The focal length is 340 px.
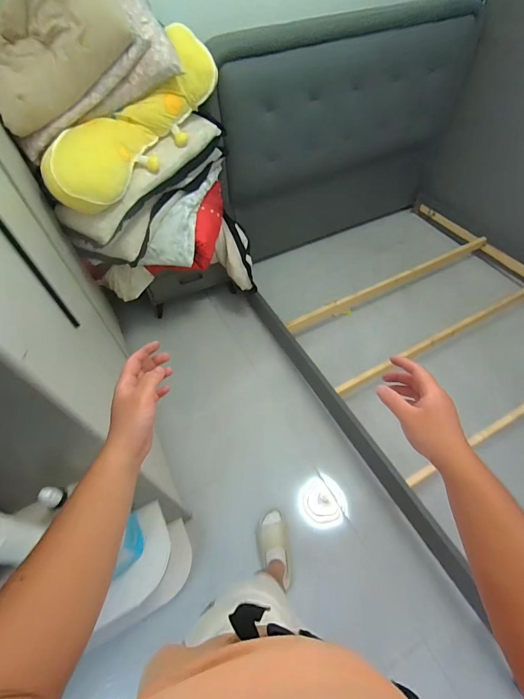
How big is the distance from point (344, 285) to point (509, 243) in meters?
0.995

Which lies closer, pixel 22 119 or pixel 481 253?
pixel 22 119

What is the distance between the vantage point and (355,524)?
4.367ft

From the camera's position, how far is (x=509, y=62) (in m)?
1.591

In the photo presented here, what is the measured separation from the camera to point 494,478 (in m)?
0.357

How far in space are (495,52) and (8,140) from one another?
6.905ft

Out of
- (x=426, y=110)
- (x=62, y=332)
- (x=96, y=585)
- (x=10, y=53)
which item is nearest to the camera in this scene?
(x=96, y=585)

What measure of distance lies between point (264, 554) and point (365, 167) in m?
2.041

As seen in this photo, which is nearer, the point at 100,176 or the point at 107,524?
the point at 107,524

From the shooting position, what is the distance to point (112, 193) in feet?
3.694

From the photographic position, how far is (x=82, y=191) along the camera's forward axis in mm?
1062

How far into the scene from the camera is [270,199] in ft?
5.944

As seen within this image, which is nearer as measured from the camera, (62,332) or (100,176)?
(62,332)

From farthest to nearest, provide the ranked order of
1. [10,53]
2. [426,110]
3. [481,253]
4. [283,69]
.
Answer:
[481,253] > [426,110] > [283,69] > [10,53]

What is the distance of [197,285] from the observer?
6.041ft

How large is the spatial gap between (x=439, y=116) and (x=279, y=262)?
1165 millimetres

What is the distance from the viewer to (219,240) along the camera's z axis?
1.575 m

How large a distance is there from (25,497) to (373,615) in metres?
1.160

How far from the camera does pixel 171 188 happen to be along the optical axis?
1262mm

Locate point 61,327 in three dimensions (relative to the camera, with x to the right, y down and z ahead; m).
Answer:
(-0.469, -0.051, 0.785)

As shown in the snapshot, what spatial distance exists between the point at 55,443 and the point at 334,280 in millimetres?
1844

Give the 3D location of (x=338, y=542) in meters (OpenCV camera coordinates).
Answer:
(0.302, 0.760, 1.322)

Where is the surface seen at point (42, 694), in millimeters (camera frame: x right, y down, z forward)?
(-184, 289, 281)
